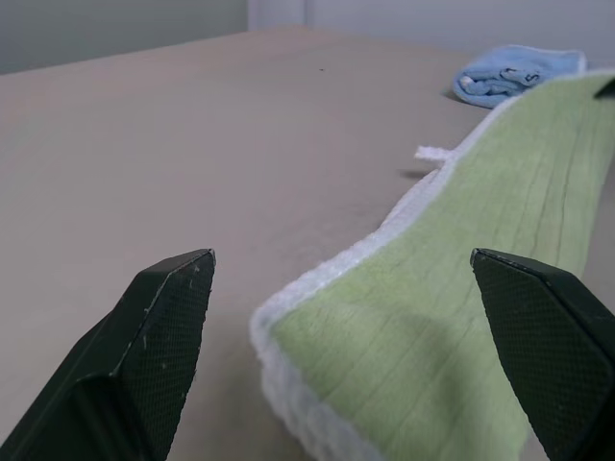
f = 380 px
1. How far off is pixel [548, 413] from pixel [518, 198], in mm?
168
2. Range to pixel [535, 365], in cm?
7.4
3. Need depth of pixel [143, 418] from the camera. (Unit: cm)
6.2
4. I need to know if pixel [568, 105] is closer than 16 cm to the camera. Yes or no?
no
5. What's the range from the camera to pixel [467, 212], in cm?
19.7
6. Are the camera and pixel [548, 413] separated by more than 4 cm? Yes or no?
yes
